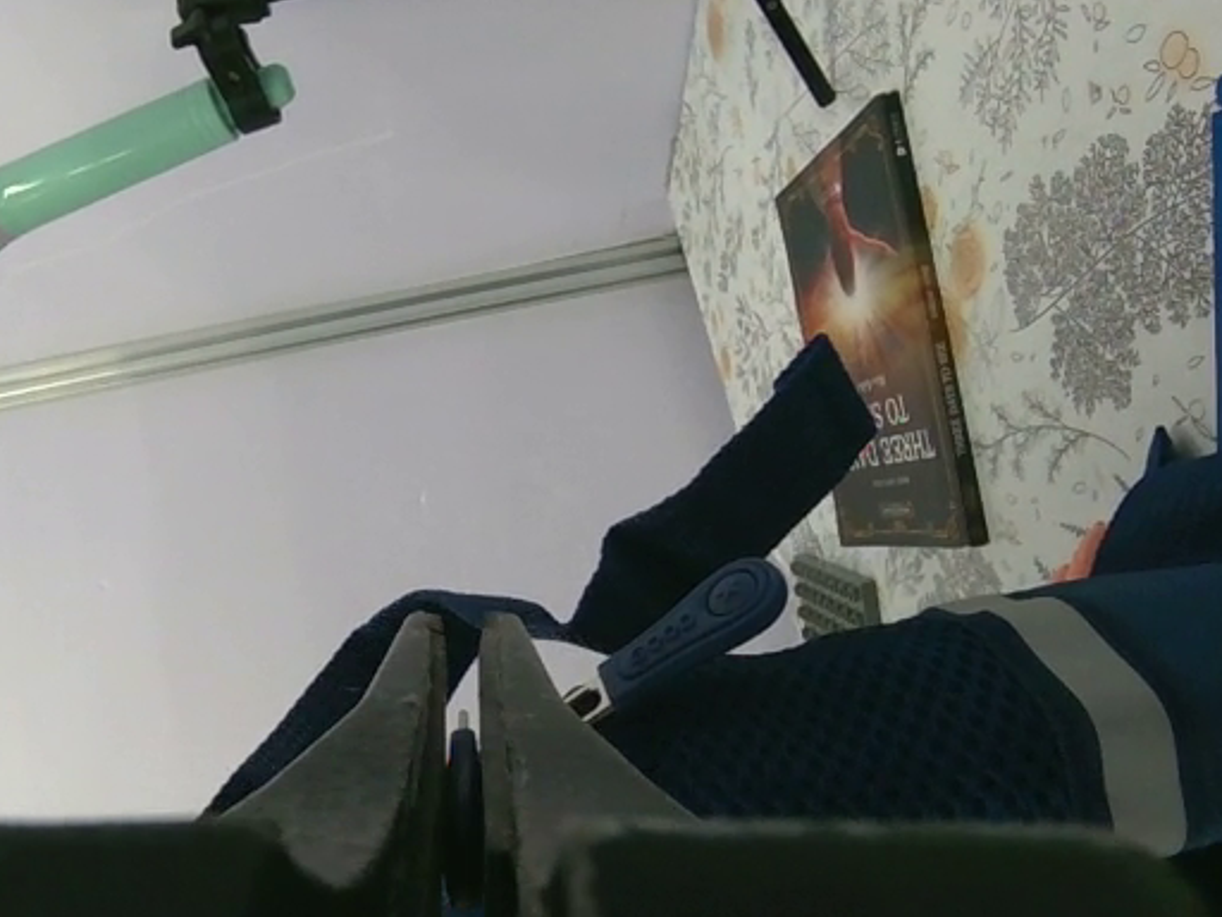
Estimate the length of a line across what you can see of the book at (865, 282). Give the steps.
True span ≈ 20.8 cm
Opposite edges: (837, 137), (916, 545)
Span in the image = √((916 − 837)² + (545 − 137)²) = 416 px
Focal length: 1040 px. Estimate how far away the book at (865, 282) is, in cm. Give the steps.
Distance = focal length × true span / span in the image = 1040 × 20.8 / 416 = 52.0 cm
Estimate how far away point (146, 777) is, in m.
0.898
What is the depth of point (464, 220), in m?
0.925
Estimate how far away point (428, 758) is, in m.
0.094
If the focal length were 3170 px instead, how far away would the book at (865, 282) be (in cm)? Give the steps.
Distance = focal length × true span / span in the image = 3170 × 20.8 / 416 = 158.5 cm
